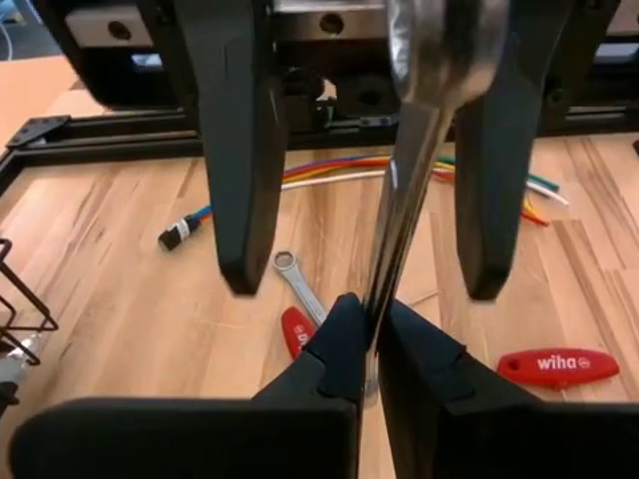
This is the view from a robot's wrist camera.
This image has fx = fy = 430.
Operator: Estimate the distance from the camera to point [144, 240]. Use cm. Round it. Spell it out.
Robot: forty-four centimetres
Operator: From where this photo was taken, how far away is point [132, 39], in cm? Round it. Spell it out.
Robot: thirteen centimetres
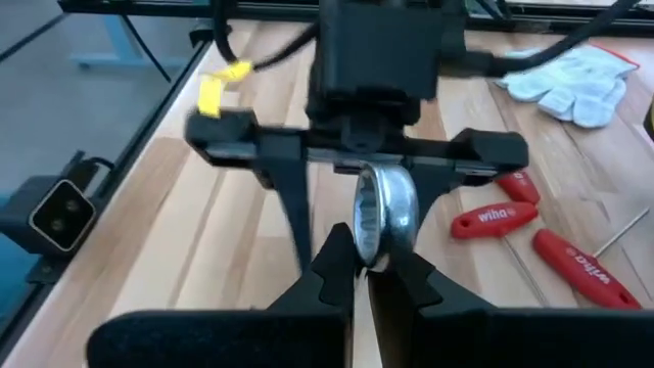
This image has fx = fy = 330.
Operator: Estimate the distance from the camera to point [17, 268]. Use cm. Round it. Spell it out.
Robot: twenty-five centimetres
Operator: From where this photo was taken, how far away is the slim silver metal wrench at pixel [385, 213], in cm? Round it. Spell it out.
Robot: eight centimetres
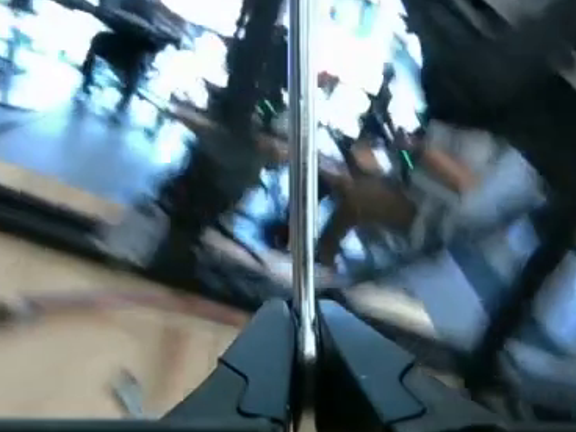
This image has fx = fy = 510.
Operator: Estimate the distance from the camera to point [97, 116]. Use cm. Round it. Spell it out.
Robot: three hundred eighty-seven centimetres
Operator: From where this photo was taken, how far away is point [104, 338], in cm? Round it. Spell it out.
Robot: forty-two centimetres
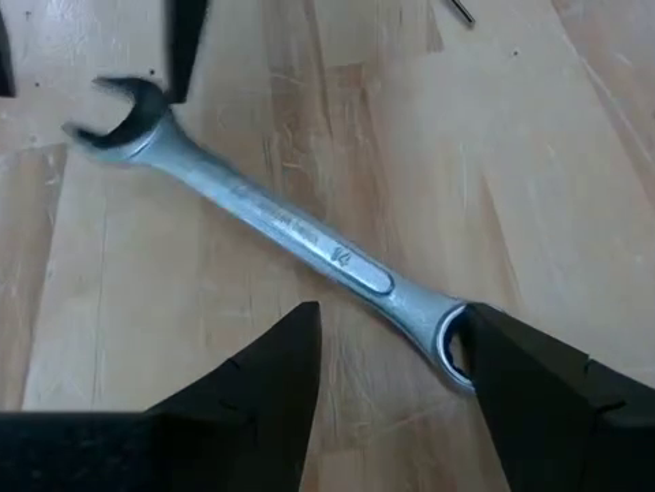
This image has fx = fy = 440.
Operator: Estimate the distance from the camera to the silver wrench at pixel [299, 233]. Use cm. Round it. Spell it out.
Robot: twelve centimetres
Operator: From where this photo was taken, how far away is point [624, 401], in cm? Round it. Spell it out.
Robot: six centimetres
